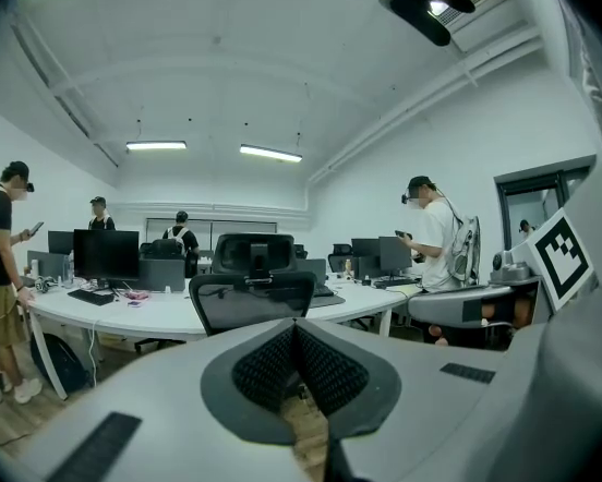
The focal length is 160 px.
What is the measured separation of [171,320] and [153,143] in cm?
308.5

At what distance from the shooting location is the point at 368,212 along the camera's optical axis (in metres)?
2.78

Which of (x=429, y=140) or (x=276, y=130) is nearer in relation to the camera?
(x=429, y=140)

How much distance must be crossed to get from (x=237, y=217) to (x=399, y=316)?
3.92 meters

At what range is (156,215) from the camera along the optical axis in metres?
3.13

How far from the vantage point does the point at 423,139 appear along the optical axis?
1.79 meters

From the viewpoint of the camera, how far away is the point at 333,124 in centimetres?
276.5

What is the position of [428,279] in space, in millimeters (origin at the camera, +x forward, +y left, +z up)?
(1034, -932, -286)

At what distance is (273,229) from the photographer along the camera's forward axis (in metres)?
4.54

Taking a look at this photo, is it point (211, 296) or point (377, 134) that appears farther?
point (377, 134)

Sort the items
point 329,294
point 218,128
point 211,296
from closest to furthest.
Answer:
point 211,296 → point 329,294 → point 218,128

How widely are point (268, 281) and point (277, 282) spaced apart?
0.162 ft

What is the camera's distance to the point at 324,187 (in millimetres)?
4002

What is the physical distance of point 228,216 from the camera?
12.522ft

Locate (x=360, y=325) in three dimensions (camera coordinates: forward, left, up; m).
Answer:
(2.140, -0.850, -1.203)

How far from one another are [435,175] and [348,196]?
5.613 feet

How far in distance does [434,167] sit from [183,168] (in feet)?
16.00

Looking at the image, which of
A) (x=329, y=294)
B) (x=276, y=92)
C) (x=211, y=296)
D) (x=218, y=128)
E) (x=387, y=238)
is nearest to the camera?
(x=211, y=296)

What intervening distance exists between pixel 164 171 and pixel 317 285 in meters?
4.31

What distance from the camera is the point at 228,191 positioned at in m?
3.71

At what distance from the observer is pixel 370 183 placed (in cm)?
273.1

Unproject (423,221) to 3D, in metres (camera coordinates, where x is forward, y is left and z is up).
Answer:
(1.011, -0.864, 0.131)

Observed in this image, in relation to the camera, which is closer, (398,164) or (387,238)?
(387,238)
